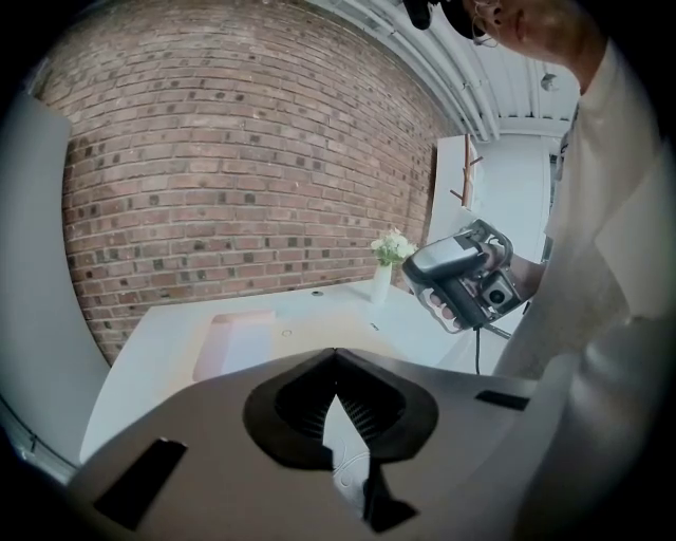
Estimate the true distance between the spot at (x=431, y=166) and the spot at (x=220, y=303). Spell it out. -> one hundred seventy-three centimetres
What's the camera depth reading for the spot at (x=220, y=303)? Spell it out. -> fifty-four centimetres
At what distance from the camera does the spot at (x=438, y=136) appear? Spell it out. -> one hundred seven centimetres
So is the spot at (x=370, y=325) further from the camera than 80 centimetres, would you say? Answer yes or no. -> no
